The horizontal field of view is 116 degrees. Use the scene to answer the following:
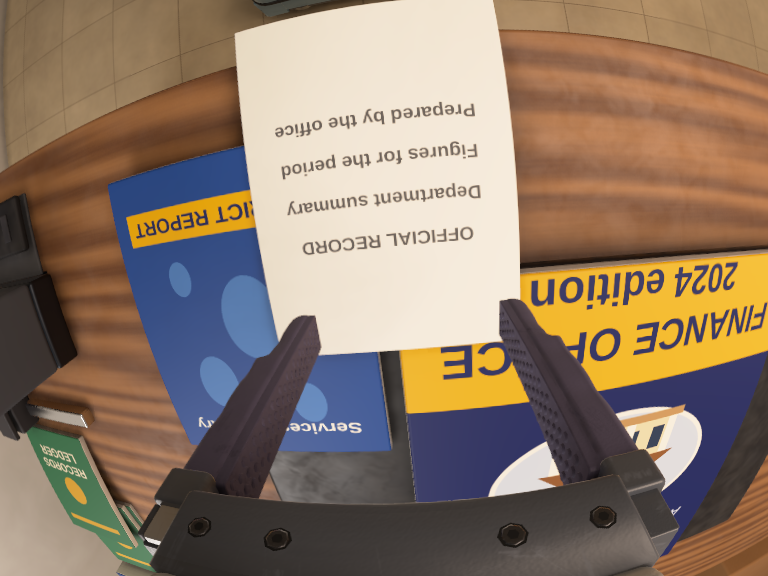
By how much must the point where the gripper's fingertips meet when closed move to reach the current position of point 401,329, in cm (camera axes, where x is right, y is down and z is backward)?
(0.5, 2.0, -16.2)

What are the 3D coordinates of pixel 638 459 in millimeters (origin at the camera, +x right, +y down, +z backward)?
(55, 37, -63)

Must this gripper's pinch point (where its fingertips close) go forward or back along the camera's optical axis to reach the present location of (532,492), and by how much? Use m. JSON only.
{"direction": "back", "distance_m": 0.113}

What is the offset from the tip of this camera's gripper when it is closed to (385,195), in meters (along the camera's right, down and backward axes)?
(-0.009, -0.090, -0.129)

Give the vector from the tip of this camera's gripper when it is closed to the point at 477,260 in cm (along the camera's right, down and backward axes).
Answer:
(6.6, -3.9, -13.9)

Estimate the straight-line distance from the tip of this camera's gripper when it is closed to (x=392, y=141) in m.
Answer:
0.175

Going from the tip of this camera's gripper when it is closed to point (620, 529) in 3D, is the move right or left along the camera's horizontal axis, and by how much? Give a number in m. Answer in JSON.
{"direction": "right", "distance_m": 0.026}

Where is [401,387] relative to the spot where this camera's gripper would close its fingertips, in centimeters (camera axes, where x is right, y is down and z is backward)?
(0.7, 8.4, -20.9)

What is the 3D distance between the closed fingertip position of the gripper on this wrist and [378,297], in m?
0.155

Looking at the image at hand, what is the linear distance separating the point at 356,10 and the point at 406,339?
284 millimetres

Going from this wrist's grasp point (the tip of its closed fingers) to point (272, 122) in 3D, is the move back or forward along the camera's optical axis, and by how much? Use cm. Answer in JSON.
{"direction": "forward", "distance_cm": 11.6}

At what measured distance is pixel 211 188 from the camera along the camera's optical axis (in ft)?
1.006

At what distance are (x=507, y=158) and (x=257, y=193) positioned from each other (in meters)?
0.207

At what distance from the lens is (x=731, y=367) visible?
32.9 centimetres

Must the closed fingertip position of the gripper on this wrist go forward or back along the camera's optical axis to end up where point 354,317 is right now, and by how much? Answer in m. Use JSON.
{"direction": "forward", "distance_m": 0.161}

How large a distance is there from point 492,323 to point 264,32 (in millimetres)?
320

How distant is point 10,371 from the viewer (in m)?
0.299

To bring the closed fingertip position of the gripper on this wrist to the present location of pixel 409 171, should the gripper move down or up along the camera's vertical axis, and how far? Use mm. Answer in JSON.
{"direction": "up", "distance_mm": 108}

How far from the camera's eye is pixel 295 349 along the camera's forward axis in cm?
13.8

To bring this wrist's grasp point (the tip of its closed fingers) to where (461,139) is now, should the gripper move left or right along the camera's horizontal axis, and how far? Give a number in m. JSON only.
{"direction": "right", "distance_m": 0.050}
